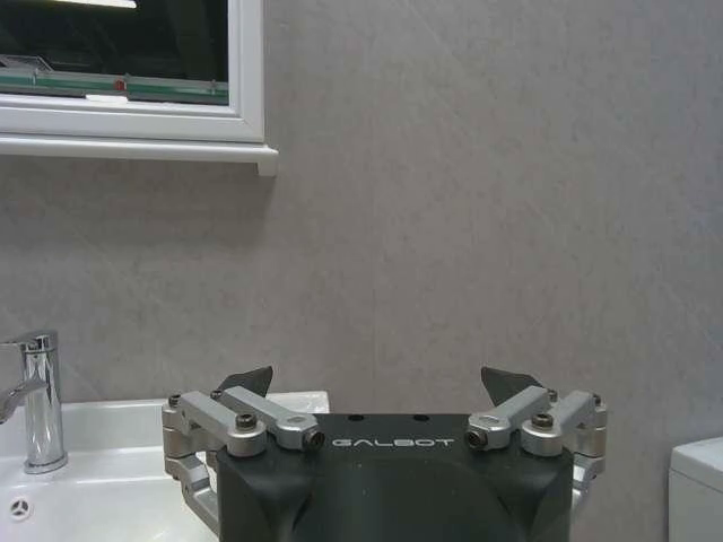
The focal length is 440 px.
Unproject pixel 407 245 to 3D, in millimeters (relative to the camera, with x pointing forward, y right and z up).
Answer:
(791, 93, 52)

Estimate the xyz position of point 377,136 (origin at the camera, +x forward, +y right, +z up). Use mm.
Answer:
(781, 40, 246)

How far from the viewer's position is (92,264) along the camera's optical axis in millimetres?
695

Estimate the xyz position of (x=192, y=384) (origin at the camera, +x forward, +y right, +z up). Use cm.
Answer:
(72.2, -26.8, -18.1)

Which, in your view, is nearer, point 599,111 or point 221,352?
point 221,352

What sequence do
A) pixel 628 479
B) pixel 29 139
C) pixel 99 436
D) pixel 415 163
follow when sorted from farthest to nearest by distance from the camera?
pixel 628 479 → pixel 415 163 → pixel 99 436 → pixel 29 139

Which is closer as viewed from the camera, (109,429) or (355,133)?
(109,429)

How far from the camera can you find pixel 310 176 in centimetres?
75.9

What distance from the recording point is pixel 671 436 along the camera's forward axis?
88.4 centimetres

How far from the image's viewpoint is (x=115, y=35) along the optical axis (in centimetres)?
63.8

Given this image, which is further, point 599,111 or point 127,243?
point 599,111

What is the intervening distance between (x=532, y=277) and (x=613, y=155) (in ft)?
0.987

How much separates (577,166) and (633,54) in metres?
0.263

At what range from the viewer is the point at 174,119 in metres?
0.607

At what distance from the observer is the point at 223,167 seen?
73.2 cm

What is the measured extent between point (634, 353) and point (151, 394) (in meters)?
0.903

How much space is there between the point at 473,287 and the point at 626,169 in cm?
40.1

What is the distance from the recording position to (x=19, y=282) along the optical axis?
67.6 centimetres

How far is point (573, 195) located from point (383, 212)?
1.250 ft

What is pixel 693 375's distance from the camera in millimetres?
894

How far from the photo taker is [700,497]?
0.802m

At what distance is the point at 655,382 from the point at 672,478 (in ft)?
0.608

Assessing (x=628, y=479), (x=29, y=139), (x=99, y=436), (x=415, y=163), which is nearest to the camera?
(x=29, y=139)
